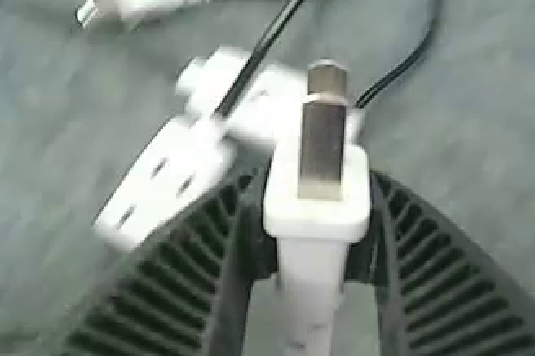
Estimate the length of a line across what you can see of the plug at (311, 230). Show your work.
Physical size ≈ 1.5 cm
Edge pixels: (268, 230), (364, 230)
Size in the image = 364 - 268 = 96 px
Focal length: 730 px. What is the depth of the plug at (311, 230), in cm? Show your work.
Distance from the camera = focal length * physical size / size in the image = 730 * 1.5 / 96 = 11.4 cm
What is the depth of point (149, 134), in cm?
30.7
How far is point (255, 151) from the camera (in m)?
0.311
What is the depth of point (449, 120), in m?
0.343
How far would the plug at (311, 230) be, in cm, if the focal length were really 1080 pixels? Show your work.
Distance from the camera = focal length * physical size / size in the image = 1080 * 1.5 / 96 = 16.9 cm
